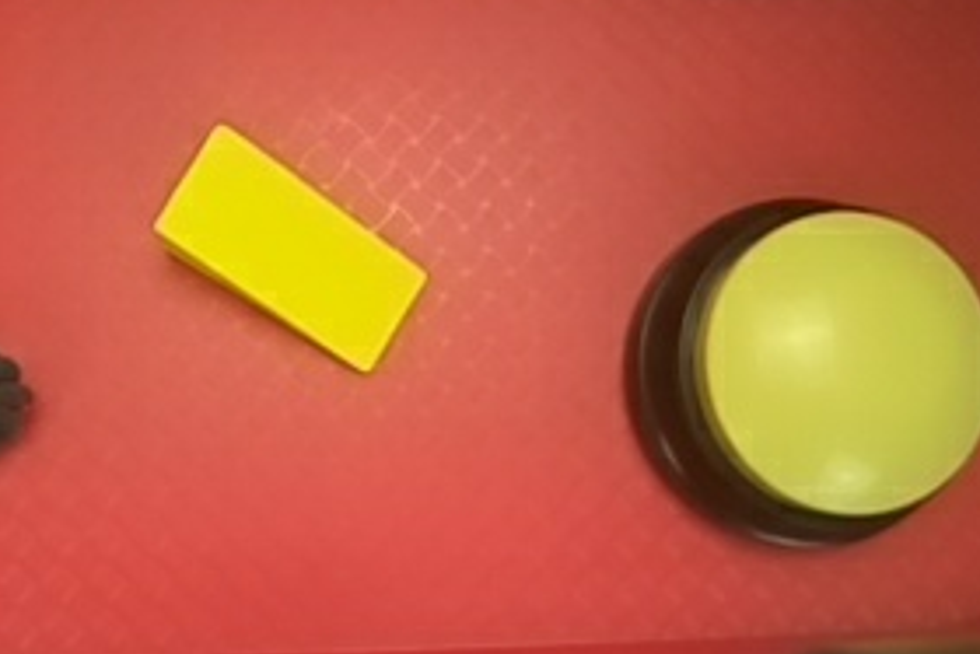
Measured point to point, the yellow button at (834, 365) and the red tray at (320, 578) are 131 millimetres apart.
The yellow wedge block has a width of 32 millimetres.
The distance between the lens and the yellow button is 257 millimetres.
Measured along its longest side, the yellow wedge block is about 63 millimetres.
